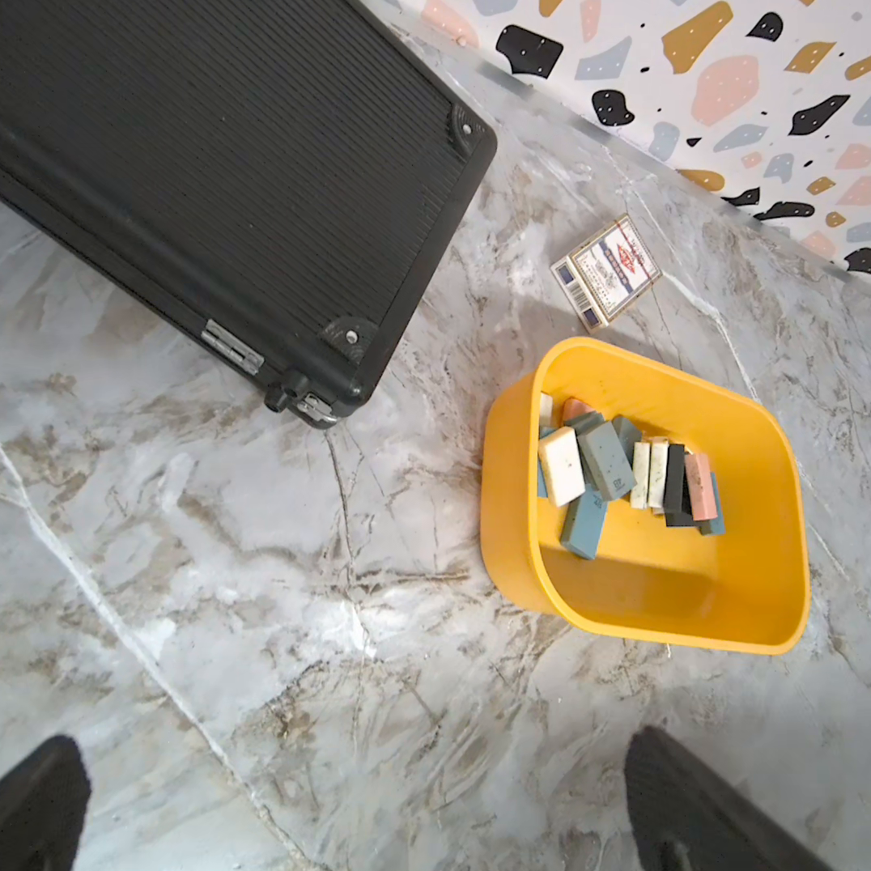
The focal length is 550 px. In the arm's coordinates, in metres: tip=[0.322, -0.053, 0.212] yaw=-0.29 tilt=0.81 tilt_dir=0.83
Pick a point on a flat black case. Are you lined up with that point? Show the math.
Flat black case: at (134, 130)
Where the gripper would land if lowered straight down: (191, 655)
Gap right in the image ≈ -0.049 m
Gap up in the image ≈ 0.219 m
Image right, in the arm's axes = (cos(yaw), sin(yaw)) = (cos(-0.29), sin(-0.29)) = (0.958, -0.286)
Image up, in the arm's axes = (-sin(yaw), cos(yaw)) = (0.286, 0.958)
Move = gap right * image right + gap up * image up = -0.049 * (0.958, -0.286) + 0.219 * (0.286, 0.958) = (0.016, 0.224) m
New position = tip + move = (0.322, -0.053) + (0.016, 0.224) = (0.338, 0.171) m
Length of the move = sqrt(0.016^2 + 0.224^2) = 0.225 m
Lined up (within 0.02 m)? 0.225 >= 0.02, so no
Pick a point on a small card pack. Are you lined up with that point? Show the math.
Small card pack: at (605, 268)
Where the gripper would land if lowered straight down: (191, 655)
Gap right in the image ≈ 0.288 m
Gap up in the image ≈ 0.254 m
Image right, in the arm's axes = (cos(yaw), sin(yaw)) = (cos(-0.29), sin(-0.29)) = (0.958, -0.286)
Image up, in the arm's axes = (-sin(yaw), cos(yaw)) = (0.286, 0.958)
Move = gap right * image right + gap up * image up = 0.288 * (0.958, -0.286) + 0.254 * (0.286, 0.958) = (0.349, 0.161) m
New position = tip + move = (0.322, -0.053) + (0.349, 0.161) = (0.671, 0.108) m
Length of the move = sqrt(0.349^2 + 0.161^2) = 0.384 m
Lined up (within 0.02 m)? 0.384 >= 0.02, so no
